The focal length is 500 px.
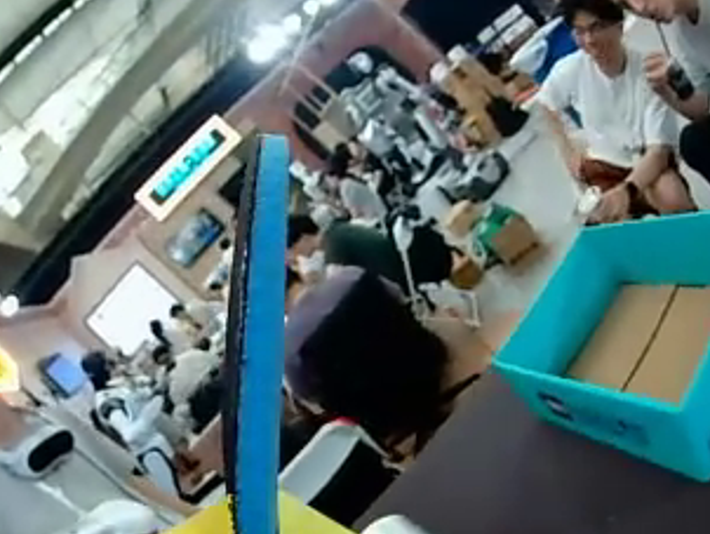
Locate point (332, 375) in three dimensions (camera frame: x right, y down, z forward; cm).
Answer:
(-7.9, 40.5, 183.3)

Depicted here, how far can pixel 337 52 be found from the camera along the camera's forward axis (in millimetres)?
6469

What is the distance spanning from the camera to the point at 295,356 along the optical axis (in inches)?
70.71

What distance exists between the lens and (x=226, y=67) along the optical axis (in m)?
6.917

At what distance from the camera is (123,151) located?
23.077 feet

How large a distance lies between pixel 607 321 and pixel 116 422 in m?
2.796

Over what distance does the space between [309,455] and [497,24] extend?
20.389ft

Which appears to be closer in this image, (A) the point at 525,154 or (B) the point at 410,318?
(B) the point at 410,318

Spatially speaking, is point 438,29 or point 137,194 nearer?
point 438,29

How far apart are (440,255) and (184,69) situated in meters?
5.712

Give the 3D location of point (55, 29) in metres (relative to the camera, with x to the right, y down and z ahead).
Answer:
(-3.476, -3.056, 4.761)

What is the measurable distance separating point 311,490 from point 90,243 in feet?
22.820

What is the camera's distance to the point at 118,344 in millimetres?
6691

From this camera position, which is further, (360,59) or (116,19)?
(116,19)

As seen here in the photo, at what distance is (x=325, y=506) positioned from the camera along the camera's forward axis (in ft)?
4.507

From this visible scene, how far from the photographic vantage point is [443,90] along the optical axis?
5.234 metres

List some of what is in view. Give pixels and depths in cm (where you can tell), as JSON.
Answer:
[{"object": "insole", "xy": [259, 299]}, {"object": "open teal shoebox", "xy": [645, 351], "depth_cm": 65.9}]

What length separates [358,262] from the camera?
2704 mm
